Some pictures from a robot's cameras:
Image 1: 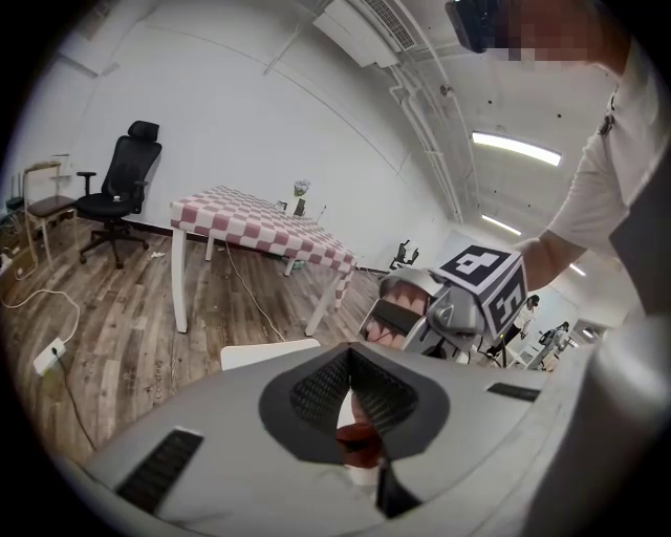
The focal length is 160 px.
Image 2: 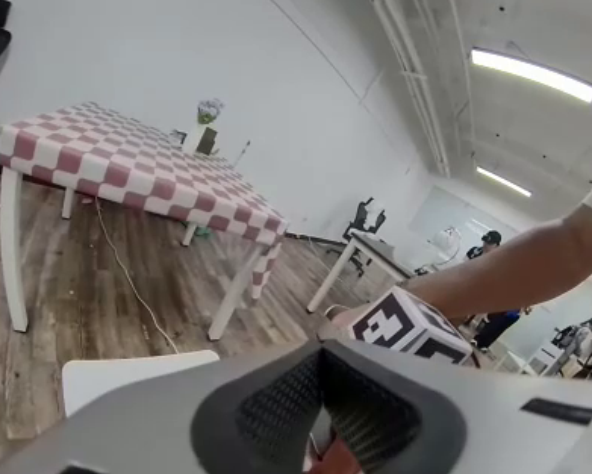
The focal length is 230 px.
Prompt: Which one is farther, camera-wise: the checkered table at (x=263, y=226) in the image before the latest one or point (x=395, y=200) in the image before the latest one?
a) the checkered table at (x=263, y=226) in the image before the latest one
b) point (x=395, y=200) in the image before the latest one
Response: b

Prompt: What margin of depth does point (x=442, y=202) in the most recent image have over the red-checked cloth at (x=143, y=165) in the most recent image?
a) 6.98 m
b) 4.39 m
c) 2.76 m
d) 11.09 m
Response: b

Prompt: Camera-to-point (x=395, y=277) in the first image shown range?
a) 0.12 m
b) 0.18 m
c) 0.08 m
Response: b

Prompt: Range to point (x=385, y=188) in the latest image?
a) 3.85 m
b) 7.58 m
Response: a

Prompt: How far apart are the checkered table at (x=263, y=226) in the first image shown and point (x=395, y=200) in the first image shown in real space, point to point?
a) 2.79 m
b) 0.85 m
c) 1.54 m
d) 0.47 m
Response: a

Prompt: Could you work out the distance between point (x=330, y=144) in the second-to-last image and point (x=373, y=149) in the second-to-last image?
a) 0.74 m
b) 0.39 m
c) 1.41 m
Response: a

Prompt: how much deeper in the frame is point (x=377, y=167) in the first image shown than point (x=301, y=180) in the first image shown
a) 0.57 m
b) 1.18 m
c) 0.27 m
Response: b

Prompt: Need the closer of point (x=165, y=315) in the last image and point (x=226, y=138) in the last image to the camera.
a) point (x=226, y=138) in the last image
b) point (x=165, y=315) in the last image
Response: b

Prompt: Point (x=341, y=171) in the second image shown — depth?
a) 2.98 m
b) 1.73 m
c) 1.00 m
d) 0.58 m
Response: a

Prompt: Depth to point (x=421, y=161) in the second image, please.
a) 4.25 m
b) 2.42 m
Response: a

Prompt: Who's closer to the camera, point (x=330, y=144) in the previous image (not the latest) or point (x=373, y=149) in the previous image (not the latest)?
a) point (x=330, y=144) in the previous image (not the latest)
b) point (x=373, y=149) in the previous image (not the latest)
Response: a

